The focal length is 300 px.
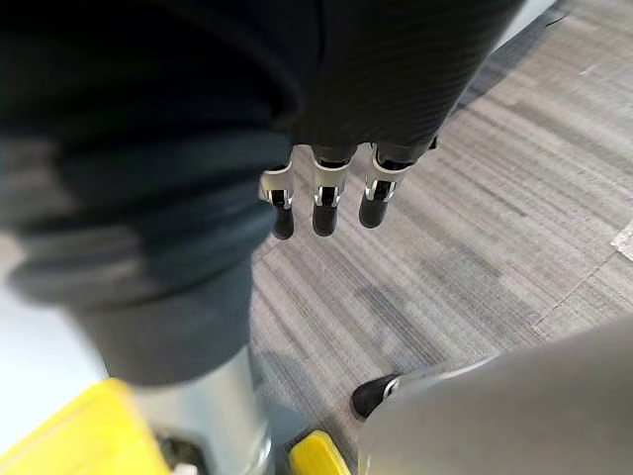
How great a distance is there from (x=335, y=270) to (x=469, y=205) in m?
0.30

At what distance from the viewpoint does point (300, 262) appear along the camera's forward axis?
0.67 meters

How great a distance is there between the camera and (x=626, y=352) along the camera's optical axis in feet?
0.31

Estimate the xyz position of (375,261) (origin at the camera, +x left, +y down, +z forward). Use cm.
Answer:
(-13.8, 2.5, 61.3)

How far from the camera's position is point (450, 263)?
56.6 centimetres

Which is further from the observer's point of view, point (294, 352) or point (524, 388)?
point (294, 352)

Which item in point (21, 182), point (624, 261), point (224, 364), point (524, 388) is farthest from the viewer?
point (624, 261)

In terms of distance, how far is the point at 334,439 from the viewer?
525 millimetres

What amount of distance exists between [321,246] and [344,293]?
118mm

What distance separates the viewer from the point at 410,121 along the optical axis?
0.227ft

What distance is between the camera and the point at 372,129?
7.1cm

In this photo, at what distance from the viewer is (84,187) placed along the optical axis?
1.64 inches

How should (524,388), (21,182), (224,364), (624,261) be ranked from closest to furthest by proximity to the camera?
(21,182) → (224,364) → (524,388) → (624,261)

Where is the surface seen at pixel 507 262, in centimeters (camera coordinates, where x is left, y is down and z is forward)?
(-35.9, 2.4, 53.6)

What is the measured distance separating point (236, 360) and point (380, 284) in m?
0.55

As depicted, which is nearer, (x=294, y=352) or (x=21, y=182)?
(x=21, y=182)

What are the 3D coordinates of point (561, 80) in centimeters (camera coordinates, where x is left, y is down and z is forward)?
(-53.3, -35.5, 61.8)

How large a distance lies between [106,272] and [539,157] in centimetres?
74.2

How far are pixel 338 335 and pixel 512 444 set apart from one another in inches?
19.85

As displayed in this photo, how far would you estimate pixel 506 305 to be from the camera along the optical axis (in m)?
0.52

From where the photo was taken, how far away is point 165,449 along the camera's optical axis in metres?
0.06

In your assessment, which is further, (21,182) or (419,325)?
(419,325)

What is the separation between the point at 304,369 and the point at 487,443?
1.708 ft
